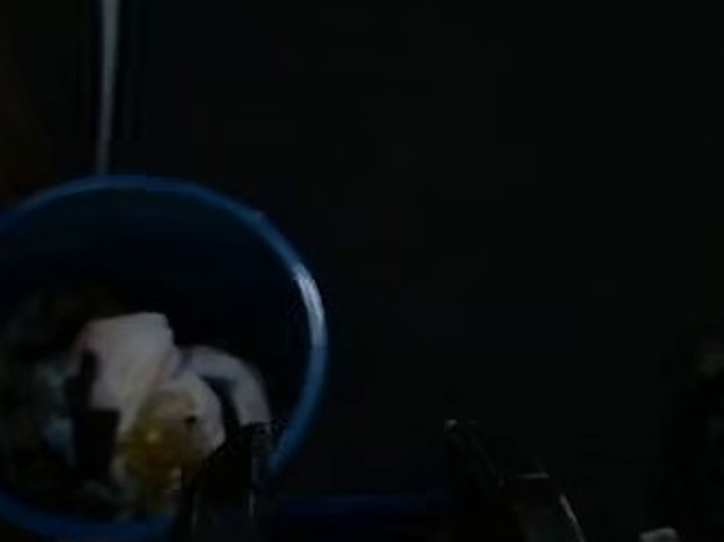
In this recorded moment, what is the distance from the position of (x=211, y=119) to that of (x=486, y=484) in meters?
0.955

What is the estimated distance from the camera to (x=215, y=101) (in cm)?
103.6

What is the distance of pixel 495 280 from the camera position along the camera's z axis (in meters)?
0.948

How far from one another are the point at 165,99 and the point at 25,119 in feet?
1.157

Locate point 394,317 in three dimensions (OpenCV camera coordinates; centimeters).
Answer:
(3.2, 4.9, 91.3)

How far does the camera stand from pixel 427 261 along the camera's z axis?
95.1cm

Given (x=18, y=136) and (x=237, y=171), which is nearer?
(x=18, y=136)

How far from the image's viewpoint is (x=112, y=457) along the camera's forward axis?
0.639m

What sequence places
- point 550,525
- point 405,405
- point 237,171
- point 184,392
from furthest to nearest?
point 237,171, point 405,405, point 184,392, point 550,525

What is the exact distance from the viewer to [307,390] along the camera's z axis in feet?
1.867

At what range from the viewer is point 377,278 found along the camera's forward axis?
93.4 cm

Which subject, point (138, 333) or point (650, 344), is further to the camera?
point (650, 344)

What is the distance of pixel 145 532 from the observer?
1.689ft

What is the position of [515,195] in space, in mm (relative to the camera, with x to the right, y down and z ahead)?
(167, -82, 1005)

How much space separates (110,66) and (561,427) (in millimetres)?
656

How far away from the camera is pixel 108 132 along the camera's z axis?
1001 mm

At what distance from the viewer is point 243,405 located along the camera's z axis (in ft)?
2.170

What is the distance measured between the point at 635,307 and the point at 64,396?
1.924 ft

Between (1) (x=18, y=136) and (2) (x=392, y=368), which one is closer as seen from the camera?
(1) (x=18, y=136)

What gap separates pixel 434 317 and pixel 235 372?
0.995ft

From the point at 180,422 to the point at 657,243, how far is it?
59.2 centimetres

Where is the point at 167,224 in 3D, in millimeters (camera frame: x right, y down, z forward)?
(-151, -36, 679)

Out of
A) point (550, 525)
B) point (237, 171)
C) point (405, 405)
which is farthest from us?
point (237, 171)
